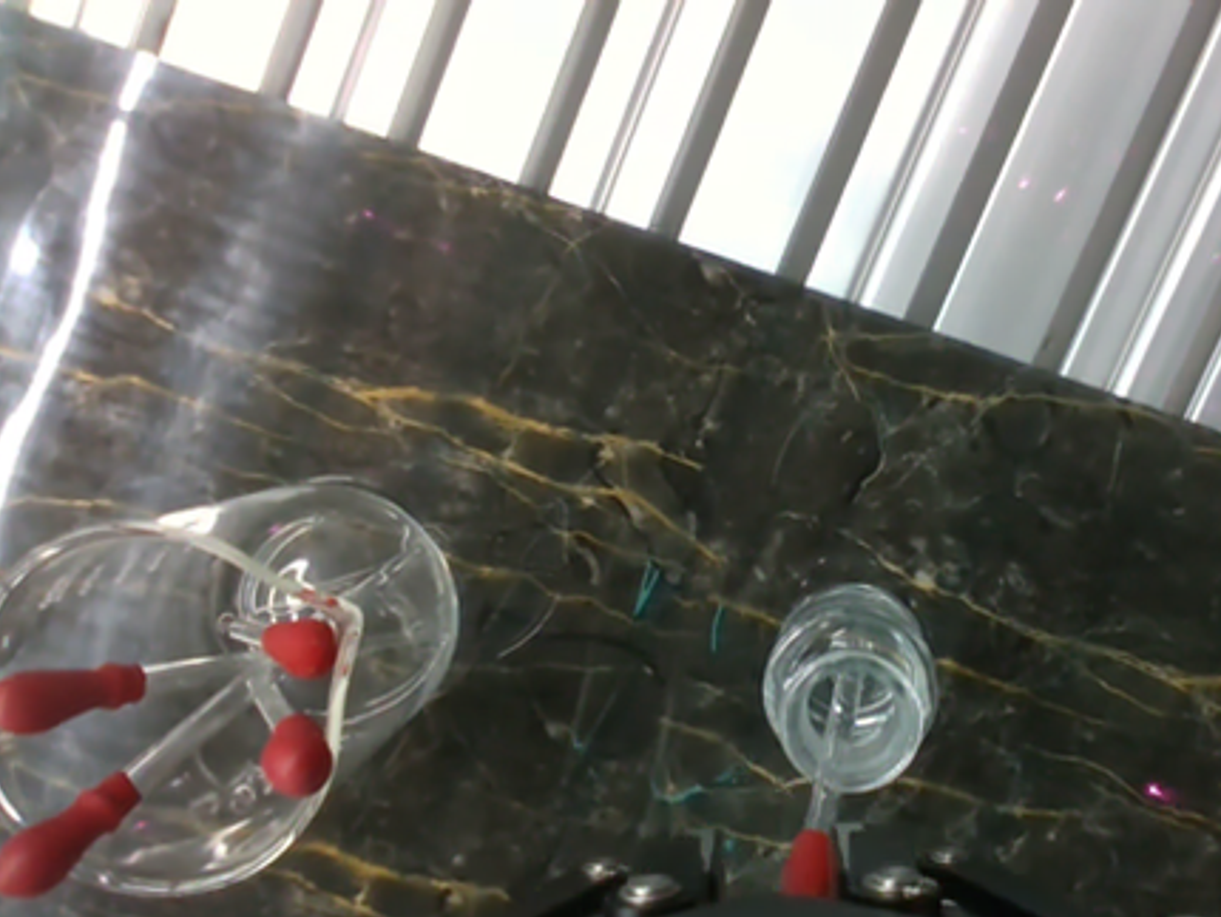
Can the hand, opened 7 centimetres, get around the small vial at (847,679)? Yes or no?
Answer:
yes
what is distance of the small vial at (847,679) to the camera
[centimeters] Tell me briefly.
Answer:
Roughly 32.7 centimetres.
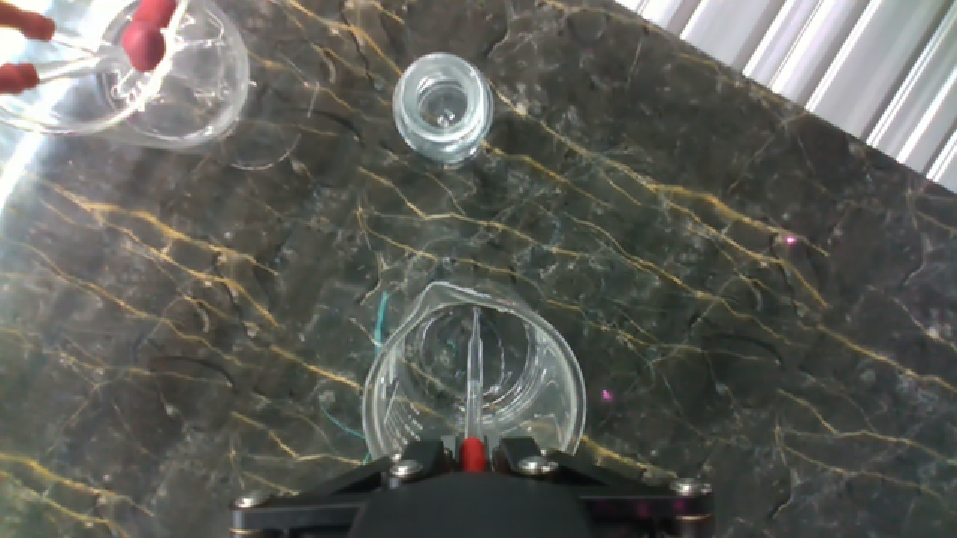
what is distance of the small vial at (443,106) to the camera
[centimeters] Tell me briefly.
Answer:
Roughly 34.4 centimetres.
